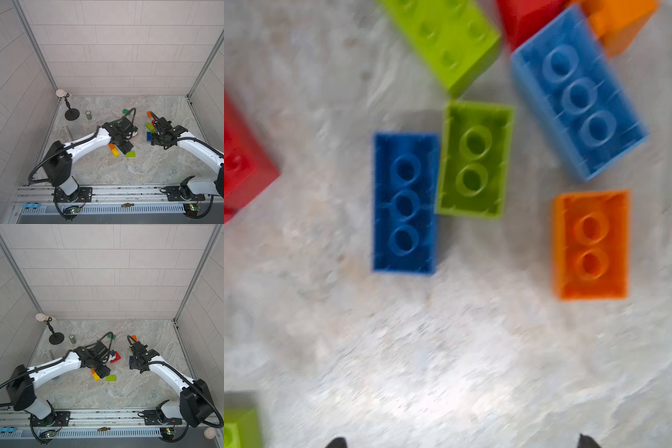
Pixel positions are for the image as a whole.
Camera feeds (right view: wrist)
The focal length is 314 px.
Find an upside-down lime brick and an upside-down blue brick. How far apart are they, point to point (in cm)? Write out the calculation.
Upside-down lime brick: pixel (475, 160), depth: about 15.4 cm
Upside-down blue brick: pixel (406, 201), depth: about 16.0 cm
Difference across the image: about 3.9 cm
Depth difference = 16.0 - 15.4 = 0.6 cm
Straight-line distance = sqrt(difference across the image^2 + depth difference^2) = sqrt(3.9^2 + 0.6^2) = 3.9 cm
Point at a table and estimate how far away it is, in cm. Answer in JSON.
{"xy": [434, 402], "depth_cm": 18.9}
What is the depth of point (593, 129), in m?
0.146
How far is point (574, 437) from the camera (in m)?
0.184
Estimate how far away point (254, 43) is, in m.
0.176
